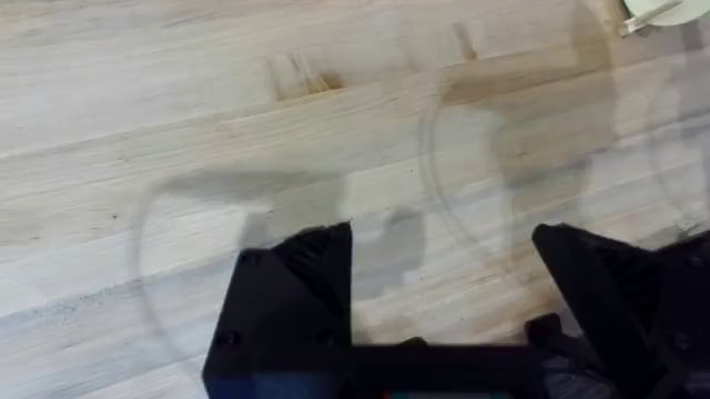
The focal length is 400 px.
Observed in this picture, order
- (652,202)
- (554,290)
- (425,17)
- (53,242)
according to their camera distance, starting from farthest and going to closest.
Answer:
(652,202) → (554,290) → (425,17) → (53,242)

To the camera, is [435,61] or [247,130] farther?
[435,61]

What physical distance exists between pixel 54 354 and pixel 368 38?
43.9 cm

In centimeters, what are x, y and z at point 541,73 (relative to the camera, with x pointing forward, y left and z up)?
(49.1, -23.1, 15.8)

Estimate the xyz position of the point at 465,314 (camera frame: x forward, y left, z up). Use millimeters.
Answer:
(470, -132, -129)

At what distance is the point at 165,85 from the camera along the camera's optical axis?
15.49 inches

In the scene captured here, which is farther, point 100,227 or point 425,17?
point 425,17

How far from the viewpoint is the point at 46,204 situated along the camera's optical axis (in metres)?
0.371

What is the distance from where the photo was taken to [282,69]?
1.375ft

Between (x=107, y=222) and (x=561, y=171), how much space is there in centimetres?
50.8

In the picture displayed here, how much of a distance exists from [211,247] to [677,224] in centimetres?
59.3

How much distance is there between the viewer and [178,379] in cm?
39.8

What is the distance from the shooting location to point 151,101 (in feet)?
1.281

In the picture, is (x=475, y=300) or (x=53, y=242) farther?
(x=475, y=300)

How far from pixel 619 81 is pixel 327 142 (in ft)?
1.278

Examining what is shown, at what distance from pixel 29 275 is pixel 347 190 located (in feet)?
1.011

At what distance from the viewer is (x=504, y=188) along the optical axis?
480mm

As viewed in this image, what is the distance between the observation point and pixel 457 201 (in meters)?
0.466

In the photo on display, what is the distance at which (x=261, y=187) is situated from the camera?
16.35 inches

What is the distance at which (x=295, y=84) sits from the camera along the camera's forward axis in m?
0.422

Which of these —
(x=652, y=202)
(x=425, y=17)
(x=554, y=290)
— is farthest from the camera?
(x=652, y=202)

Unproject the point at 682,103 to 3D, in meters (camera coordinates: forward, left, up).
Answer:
(0.541, -0.444, 0.134)

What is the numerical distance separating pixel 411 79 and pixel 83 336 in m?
0.419
